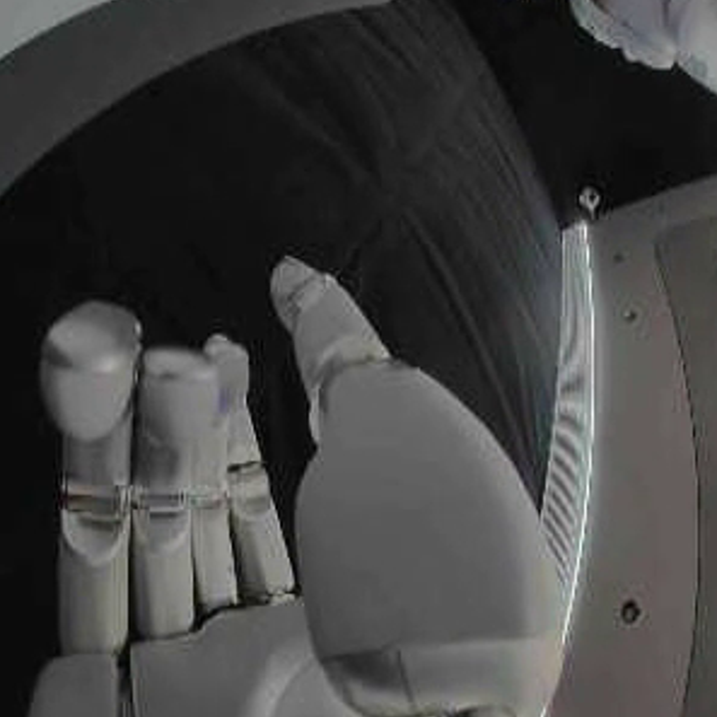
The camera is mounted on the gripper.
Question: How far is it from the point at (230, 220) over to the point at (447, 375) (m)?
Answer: 0.779 m

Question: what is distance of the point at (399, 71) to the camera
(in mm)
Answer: 1181 mm

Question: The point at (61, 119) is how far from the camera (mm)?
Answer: 165 mm

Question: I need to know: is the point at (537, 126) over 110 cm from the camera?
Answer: yep

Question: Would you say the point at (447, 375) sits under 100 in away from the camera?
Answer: yep

